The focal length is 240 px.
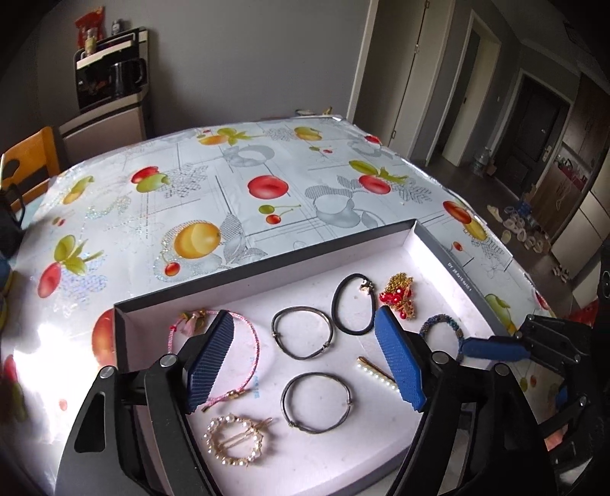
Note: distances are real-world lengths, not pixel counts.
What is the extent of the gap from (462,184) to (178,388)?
2.965 m

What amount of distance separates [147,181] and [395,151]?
2.441 metres

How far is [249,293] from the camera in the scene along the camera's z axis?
0.188m

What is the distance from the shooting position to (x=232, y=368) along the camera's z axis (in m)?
0.150

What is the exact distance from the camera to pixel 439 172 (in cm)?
227.5

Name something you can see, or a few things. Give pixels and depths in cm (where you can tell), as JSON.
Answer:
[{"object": "box wall", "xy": [459, 280], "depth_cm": 19.5}, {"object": "pink cord bracelet", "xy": [249, 345]}]

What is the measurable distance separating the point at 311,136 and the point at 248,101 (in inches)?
38.04

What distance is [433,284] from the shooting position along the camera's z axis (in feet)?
0.741

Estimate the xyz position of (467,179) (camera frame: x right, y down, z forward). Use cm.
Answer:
(205.8, -92.7, 236.5)

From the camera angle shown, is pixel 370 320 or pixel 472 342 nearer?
pixel 472 342

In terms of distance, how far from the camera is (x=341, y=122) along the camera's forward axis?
55.2 centimetres

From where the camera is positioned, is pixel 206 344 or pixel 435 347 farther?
pixel 435 347

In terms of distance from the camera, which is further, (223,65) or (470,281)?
(223,65)

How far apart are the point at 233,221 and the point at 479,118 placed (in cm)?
337.1

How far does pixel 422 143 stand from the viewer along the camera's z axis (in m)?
2.032

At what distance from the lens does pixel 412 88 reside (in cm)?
166.7

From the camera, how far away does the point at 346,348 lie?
172 mm

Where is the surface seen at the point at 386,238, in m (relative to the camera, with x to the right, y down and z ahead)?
(0.083, -0.014, 0.230)
